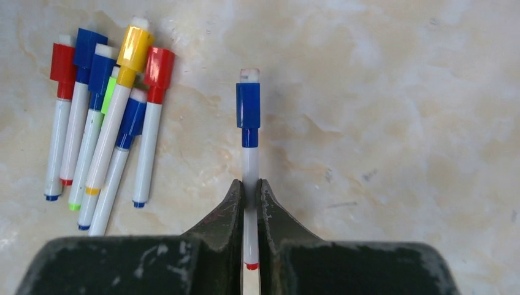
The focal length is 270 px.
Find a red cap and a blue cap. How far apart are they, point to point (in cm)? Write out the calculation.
Red cap: at (161, 56), depth ≈ 15.9 cm
Blue cap: at (89, 38), depth ≈ 16.3 cm
Offset in the image plane ≈ 4.9 cm
Depth offset = 16.3 − 15.9 = 0.4 cm
Straight-line distance = √(offset in the image plane² + depth offset²) = √(4.9² + 0.4²) = 4.9 cm
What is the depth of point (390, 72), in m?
0.160
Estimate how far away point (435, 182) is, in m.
0.164
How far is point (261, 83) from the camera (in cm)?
16.8
